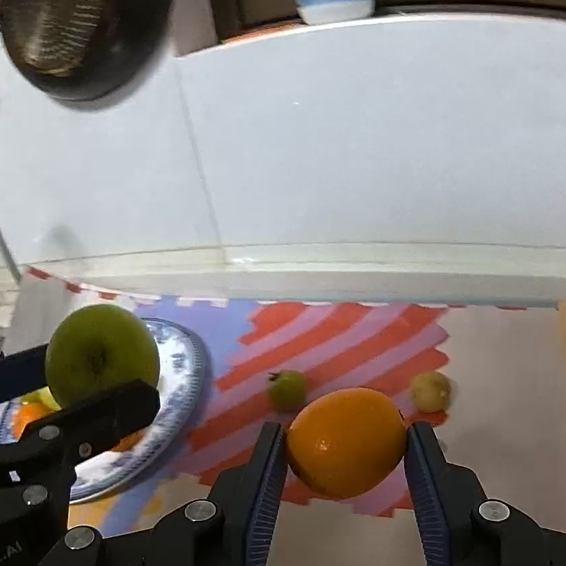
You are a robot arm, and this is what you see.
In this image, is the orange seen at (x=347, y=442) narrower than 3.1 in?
yes
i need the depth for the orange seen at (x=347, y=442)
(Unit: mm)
105 mm
